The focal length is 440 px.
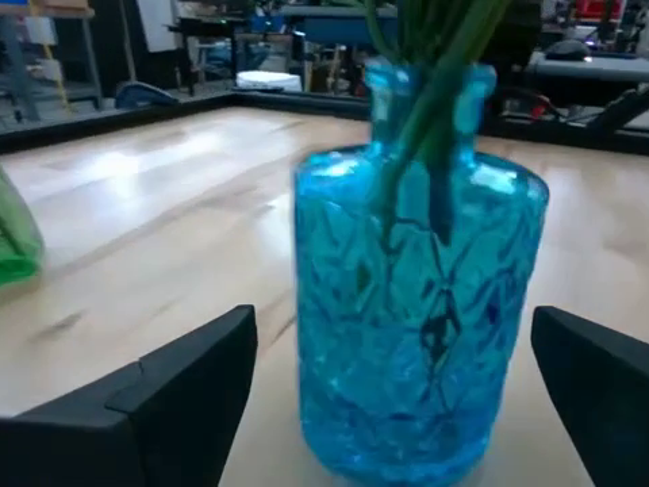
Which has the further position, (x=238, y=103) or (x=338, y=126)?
(x=238, y=103)

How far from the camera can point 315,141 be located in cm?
48.9

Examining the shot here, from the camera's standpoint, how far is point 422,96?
87 millimetres

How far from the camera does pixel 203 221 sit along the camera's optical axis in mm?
289

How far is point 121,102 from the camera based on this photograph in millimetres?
575

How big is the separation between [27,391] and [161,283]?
75 mm

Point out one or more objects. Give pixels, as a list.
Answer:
- blue glass vase [415, 298]

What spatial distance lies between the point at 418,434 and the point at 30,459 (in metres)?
0.088

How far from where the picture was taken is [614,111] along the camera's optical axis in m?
0.459

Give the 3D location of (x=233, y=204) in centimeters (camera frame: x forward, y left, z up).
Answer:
(31.7, 6.4, 2.7)

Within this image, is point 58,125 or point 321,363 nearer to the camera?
point 321,363

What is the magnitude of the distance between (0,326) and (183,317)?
73 mm

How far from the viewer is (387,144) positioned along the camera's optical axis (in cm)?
9.3

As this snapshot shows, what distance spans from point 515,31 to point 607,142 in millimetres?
163

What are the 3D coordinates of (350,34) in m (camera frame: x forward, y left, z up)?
(0.938, -0.058, 0.448)

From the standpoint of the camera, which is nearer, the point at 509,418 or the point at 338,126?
the point at 509,418

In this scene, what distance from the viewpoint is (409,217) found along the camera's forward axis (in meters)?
0.091

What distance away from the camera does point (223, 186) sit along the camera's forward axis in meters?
0.353
